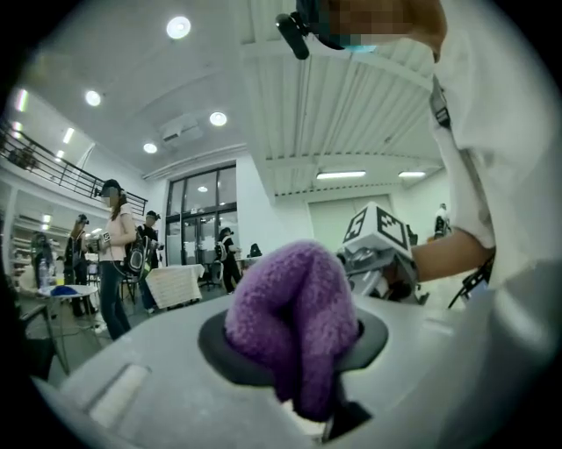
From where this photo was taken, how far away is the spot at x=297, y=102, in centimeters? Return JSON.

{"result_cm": 138.5}

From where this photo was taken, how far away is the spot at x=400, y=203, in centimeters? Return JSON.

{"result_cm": 462.8}

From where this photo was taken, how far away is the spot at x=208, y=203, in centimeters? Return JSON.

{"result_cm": 478.2}

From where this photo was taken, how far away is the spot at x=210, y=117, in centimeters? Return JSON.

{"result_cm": 323.2}

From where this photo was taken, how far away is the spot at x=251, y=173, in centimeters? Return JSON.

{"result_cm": 465.4}

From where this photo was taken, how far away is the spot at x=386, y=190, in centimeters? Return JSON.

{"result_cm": 471.5}

